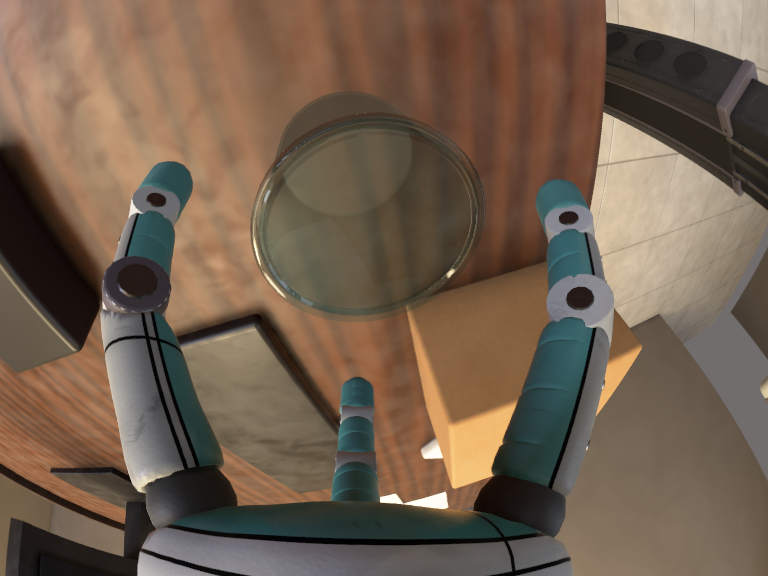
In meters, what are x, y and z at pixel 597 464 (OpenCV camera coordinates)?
(1.413, 1.168, 1.793)

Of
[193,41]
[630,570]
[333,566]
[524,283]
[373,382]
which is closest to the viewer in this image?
[333,566]

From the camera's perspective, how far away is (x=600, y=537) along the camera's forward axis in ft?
4.751

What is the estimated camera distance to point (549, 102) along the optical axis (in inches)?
8.43

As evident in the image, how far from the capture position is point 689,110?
0.999 feet

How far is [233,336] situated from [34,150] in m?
0.230

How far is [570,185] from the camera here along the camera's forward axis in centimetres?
9.1

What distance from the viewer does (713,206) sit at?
168.8 cm

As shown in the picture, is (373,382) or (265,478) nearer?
(373,382)

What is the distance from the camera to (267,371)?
1.056 ft

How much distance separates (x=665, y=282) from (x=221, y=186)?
9.997ft

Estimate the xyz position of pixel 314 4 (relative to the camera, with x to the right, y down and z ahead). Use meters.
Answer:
(-0.039, -0.161, 0.148)

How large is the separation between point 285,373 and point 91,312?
0.197 meters

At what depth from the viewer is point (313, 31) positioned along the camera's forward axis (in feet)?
0.524

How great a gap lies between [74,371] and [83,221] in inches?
8.94

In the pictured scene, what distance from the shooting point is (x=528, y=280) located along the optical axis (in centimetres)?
30.9

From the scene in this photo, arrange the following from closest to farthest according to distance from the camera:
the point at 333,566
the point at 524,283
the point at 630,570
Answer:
the point at 333,566, the point at 524,283, the point at 630,570

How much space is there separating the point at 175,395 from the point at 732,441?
10.601 feet

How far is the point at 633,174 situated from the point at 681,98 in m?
1.418

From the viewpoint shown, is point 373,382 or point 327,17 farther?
point 373,382

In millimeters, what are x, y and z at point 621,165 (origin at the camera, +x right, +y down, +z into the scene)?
(1146, -591, 1334)

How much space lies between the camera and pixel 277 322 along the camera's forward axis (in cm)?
30.6

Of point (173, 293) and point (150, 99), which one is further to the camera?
point (173, 293)
